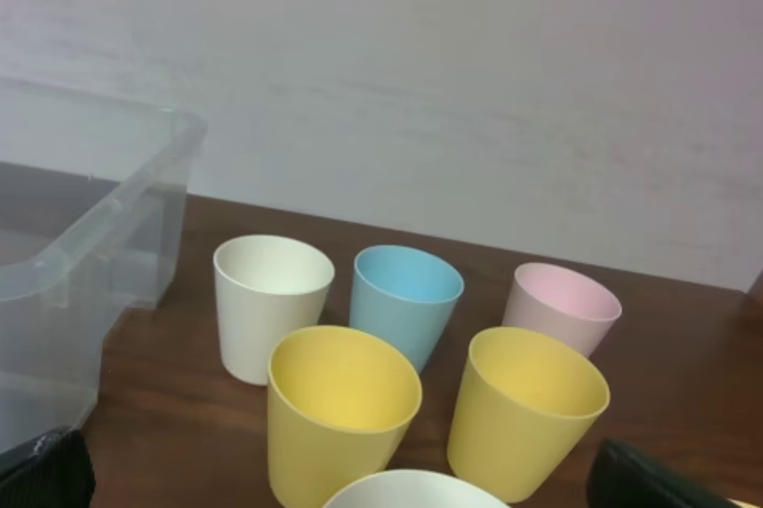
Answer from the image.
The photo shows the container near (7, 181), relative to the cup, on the left.
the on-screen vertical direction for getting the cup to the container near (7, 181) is up
